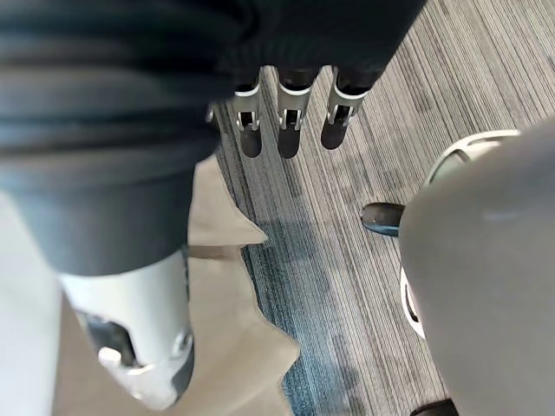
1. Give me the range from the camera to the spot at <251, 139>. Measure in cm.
17.3 centimetres.
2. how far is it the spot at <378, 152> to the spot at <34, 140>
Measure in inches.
25.1 inches.
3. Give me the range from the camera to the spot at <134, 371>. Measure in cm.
6.7 centimetres.
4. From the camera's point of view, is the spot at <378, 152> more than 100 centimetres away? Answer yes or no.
No.
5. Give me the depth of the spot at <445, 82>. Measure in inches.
23.0 inches.
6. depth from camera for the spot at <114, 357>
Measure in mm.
63 millimetres.
